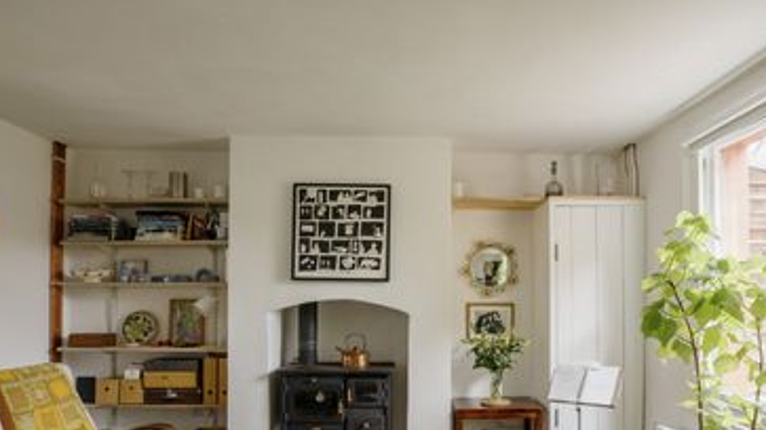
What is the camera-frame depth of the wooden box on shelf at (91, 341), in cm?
414.5
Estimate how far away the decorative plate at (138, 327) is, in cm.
426.2
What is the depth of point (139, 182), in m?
4.270
